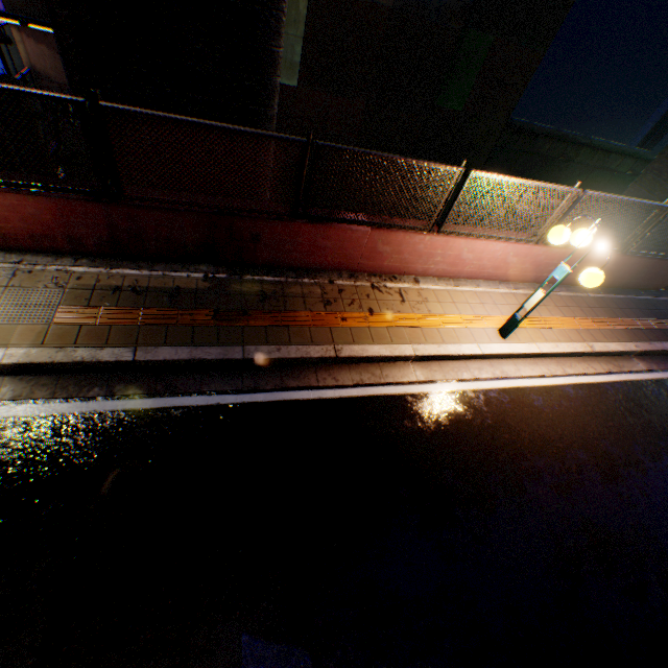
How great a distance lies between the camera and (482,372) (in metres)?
5.98

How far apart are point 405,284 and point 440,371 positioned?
1.96 meters

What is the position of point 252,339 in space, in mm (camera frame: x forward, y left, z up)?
(4980, 1222, -86)

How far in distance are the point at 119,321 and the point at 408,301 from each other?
4789 millimetres

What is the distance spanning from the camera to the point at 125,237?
507 centimetres

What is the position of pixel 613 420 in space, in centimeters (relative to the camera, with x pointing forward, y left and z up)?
(602, -503, -155)

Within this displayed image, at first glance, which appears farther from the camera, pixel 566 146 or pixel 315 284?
pixel 566 146

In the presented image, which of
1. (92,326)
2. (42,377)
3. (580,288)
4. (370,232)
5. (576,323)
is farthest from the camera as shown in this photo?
(580,288)

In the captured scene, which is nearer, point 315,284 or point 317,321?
point 317,321

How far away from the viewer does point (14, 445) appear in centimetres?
361

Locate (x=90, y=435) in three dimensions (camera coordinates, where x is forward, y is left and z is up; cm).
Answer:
(384, 280, -117)

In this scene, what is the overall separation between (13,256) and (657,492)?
34.1 ft

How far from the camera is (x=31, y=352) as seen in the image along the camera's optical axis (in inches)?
161

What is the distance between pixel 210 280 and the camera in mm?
5547

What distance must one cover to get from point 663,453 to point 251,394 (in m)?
7.07

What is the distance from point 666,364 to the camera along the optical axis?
750cm

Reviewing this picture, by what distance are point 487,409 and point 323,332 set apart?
2.99m

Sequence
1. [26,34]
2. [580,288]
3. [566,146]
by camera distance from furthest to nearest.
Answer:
[566,146]
[26,34]
[580,288]

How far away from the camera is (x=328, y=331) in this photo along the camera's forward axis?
545cm

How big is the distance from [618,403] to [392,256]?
510cm

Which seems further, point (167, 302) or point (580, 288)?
point (580, 288)

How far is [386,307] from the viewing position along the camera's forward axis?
243 inches

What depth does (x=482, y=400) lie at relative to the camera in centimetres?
558
